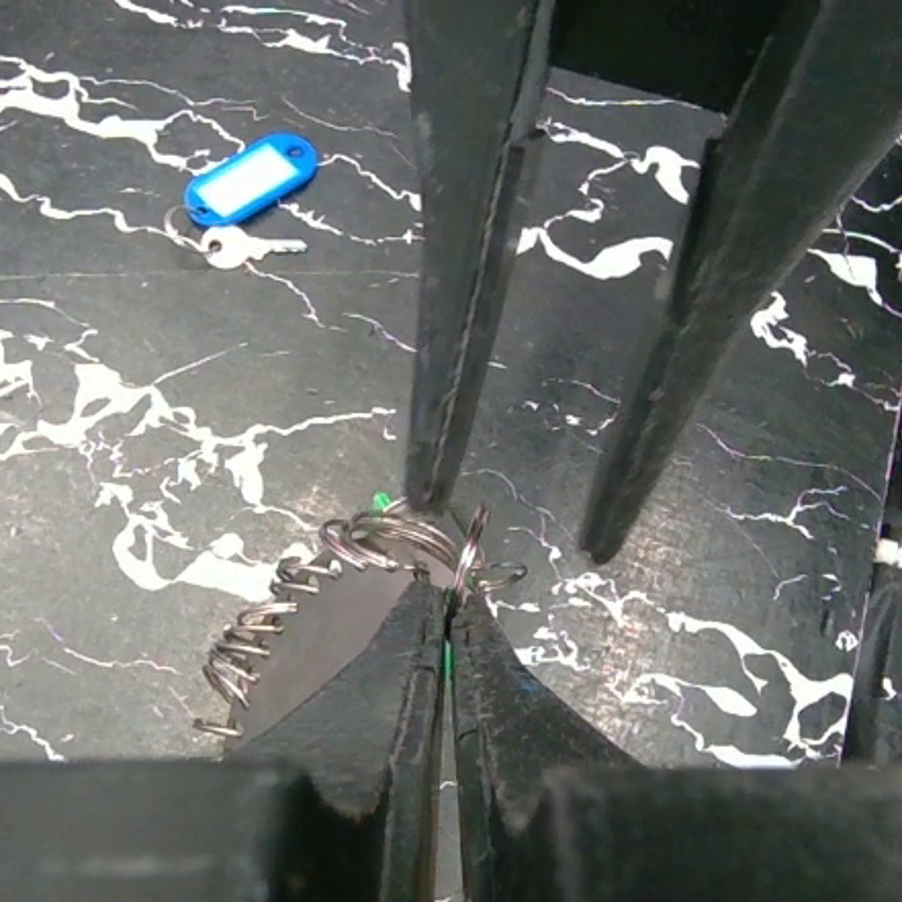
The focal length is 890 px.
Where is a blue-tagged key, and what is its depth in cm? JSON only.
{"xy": [238, 189], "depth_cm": 28.9}
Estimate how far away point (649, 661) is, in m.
0.256
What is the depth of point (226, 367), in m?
0.271
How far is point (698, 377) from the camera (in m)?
0.110
